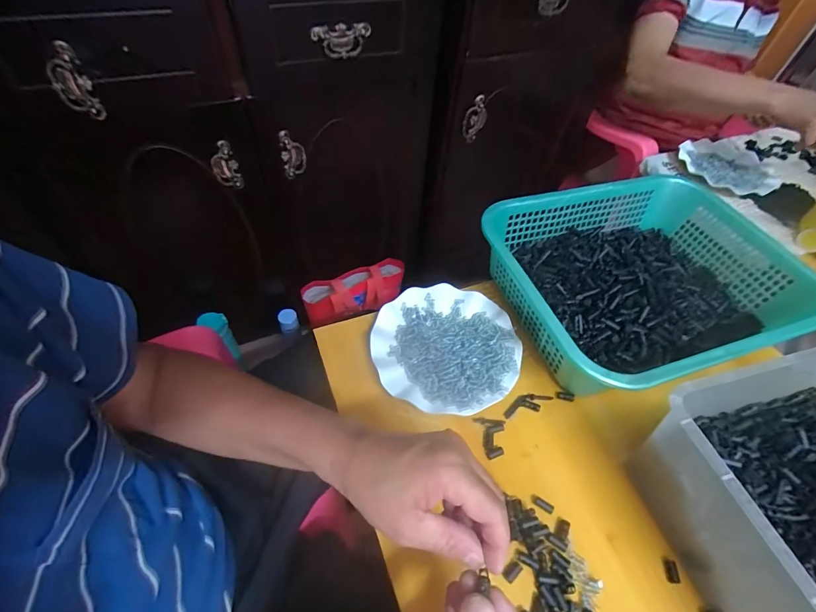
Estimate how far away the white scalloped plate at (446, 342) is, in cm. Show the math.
Opposite edges: (370, 349), (522, 349)
Real size ≈ 19.3 cm
Size in pixels = 522 - 370 = 152 px
Focal length ≈ 390 px
Distance = focal length * real size / size in pixels = 390 * 19.3 / 152 = 49.5 cm
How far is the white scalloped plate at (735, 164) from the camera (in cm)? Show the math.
Opposite edges: (679, 145), (775, 189)
Real size ≈ 22.1 cm
Size in pixels = sqrt((775 - 679)^2 + (189 - 145)^2) = 106 px
Distance = focal length * real size / size in pixels = 390 * 22.1 / 106 = 81.3 cm
